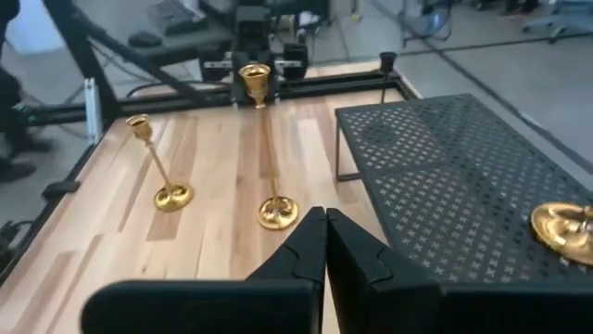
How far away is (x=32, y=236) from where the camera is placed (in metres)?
0.468

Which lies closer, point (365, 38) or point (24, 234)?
point (24, 234)

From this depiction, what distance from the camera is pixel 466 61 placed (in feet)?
8.954

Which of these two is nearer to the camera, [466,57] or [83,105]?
[83,105]

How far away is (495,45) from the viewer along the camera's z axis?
116.16 inches

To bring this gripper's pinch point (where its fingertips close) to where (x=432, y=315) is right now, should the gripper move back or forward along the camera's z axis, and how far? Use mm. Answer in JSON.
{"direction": "back", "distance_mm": 72}

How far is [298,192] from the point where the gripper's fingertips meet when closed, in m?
0.404

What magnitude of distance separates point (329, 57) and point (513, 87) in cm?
157.5

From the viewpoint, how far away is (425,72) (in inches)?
103.21

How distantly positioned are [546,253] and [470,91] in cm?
247.8

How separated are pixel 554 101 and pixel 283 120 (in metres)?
2.410

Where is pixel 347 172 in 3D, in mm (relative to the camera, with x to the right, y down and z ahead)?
(93, 7, 543)

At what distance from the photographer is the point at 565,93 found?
87.35 inches

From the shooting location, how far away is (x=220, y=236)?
45.2cm

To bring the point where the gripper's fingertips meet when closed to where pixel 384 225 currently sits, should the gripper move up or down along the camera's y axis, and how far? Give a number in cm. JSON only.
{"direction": "down", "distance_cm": 3.6}

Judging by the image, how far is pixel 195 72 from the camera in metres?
0.922

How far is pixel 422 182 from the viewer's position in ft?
1.056

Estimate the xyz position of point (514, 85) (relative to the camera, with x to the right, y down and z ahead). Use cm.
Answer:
(172.2, -64.8, 235.2)

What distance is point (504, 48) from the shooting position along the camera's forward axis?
2.895 m

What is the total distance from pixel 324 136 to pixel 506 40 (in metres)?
3.403

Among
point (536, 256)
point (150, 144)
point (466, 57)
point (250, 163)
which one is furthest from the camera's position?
point (466, 57)

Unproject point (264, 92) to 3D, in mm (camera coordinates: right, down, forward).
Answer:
(-35, -84, 335)

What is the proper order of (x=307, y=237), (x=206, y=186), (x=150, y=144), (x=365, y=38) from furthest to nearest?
1. (x=365, y=38)
2. (x=206, y=186)
3. (x=150, y=144)
4. (x=307, y=237)

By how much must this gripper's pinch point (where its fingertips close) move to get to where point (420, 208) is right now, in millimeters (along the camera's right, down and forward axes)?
(111, 21, 185)

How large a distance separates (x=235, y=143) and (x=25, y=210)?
37.8cm

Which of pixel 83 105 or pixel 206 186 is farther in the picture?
pixel 83 105

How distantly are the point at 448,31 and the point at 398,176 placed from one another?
143.34 inches
